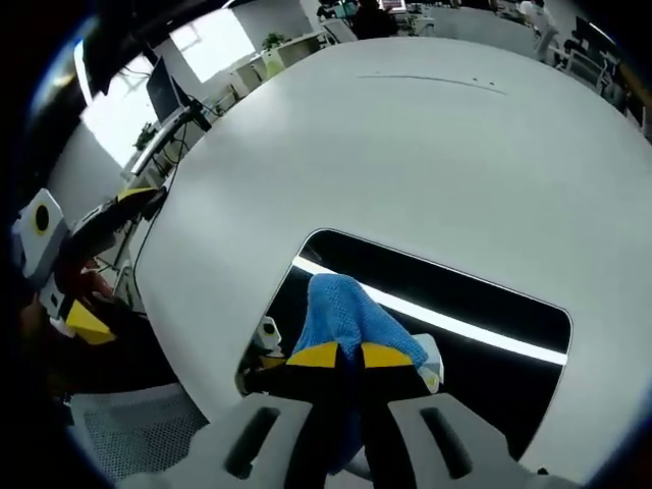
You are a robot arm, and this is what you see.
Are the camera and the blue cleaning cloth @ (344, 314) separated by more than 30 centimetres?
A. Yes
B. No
B
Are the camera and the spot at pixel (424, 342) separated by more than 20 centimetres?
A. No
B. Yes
A
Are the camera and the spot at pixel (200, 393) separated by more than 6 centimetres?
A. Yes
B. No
A
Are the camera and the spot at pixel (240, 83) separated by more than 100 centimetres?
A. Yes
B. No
A
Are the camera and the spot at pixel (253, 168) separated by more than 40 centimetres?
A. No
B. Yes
A
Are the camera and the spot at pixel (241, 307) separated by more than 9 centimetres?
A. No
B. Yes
B
